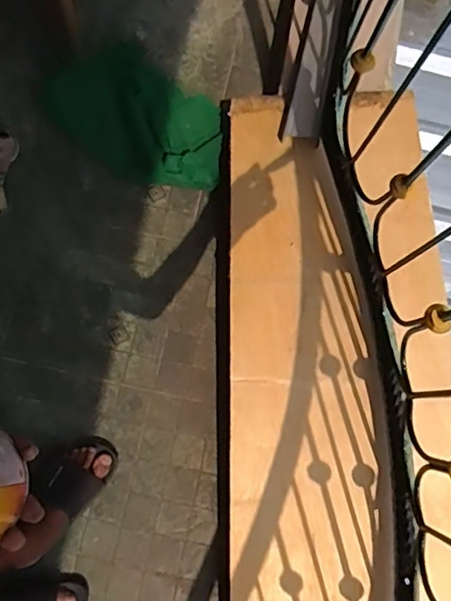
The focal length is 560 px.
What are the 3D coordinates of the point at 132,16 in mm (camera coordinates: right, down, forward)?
(-230, -704, 1337)

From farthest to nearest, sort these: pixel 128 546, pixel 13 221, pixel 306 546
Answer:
1. pixel 13 221
2. pixel 128 546
3. pixel 306 546

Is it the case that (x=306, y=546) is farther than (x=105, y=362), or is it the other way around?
(x=105, y=362)

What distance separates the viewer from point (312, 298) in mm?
1067

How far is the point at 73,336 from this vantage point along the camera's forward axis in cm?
119.6

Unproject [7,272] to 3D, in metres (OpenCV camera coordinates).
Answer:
(-0.486, -0.065, 1.217)

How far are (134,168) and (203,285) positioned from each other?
328 mm

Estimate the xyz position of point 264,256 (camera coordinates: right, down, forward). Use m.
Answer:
(0.076, -0.088, 1.089)

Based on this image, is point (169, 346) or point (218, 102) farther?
point (218, 102)

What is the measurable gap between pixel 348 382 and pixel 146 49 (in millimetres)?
911

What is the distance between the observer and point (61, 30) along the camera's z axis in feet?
4.140

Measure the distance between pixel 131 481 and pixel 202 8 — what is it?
3.739 feet

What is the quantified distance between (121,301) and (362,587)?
2.328ft

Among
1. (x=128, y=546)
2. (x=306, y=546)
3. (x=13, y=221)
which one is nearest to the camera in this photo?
(x=306, y=546)

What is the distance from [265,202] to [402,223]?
0.900 feet

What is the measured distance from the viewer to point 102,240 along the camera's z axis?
124.2cm

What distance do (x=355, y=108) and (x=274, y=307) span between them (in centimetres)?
48.4

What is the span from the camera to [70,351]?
1193 millimetres

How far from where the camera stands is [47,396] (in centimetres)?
117.7

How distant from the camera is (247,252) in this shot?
3.581ft

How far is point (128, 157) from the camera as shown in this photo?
4.226 feet

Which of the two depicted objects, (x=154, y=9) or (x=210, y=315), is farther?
(x=154, y=9)

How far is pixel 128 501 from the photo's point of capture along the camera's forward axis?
1.140 m
